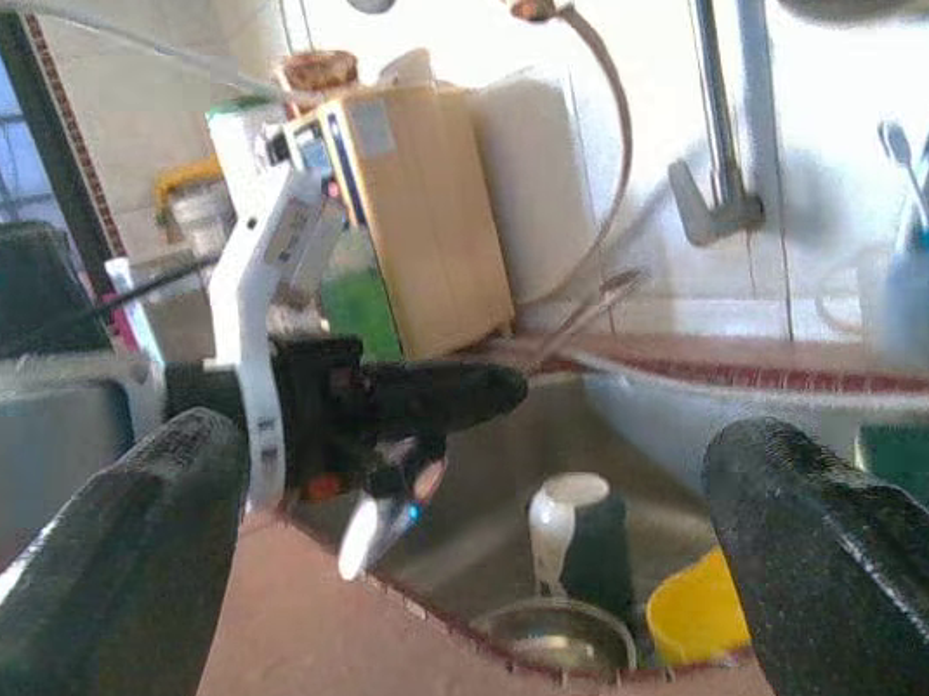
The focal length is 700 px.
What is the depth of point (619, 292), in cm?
70.7
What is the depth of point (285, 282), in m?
0.237
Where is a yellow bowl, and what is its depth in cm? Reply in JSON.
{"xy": [697, 620], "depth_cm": 45.8}
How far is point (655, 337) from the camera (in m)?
0.678
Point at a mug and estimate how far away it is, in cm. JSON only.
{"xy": [577, 516], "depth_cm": 53.8}
